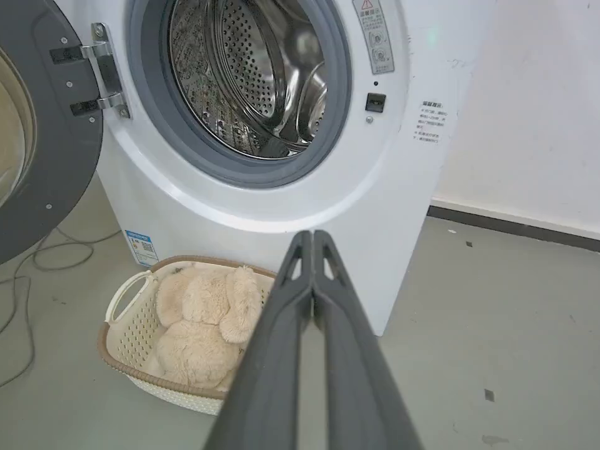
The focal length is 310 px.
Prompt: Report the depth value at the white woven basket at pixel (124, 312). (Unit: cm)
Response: 52.9 centimeters

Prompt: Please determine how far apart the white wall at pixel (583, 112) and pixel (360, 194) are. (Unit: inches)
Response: 25.2 inches

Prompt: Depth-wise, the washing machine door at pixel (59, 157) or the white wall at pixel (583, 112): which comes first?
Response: The washing machine door

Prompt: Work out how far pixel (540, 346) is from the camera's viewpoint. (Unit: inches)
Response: 25.2 inches

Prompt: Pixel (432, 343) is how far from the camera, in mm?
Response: 645 millimeters

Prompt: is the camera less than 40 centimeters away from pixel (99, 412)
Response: No

